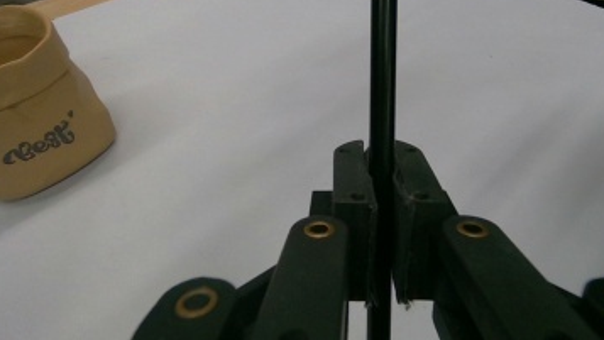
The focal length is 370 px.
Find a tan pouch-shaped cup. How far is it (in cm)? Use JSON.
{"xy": [46, 129], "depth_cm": 19.3}
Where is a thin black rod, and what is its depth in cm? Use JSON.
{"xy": [384, 48], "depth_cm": 7.5}
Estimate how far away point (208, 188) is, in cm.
21.7
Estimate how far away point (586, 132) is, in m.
0.248
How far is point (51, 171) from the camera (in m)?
0.205
